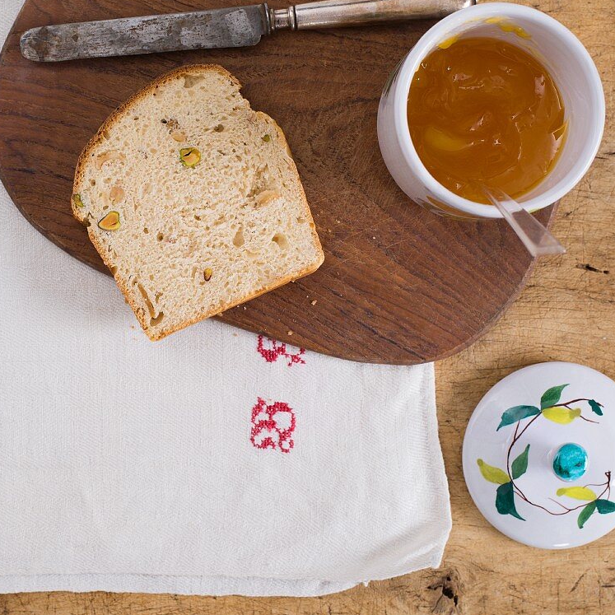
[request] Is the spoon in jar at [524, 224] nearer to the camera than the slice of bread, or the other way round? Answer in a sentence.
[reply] The spoon in jar is the nearer one.
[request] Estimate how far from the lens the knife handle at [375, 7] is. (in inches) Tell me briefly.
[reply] About 15.6 in from the camera.
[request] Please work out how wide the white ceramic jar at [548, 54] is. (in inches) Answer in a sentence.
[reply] I'd put it at 3.4 in.
